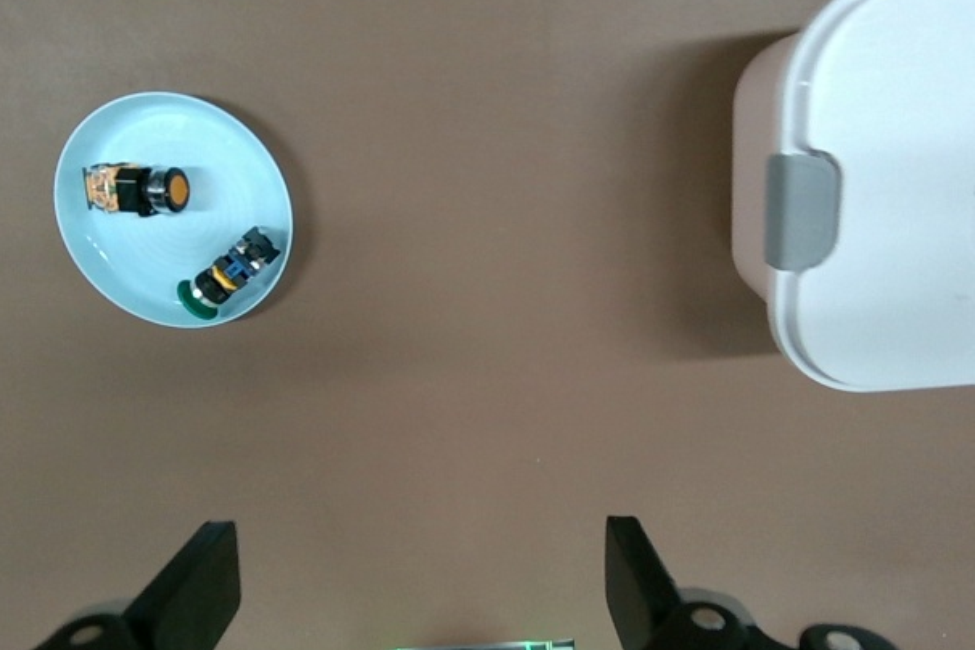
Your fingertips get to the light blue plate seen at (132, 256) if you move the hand 26.3 centimetres left, 6.3 centimetres up and 35.0 centimetres forward.
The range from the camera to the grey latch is 34.0 centimetres.
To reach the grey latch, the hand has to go right.
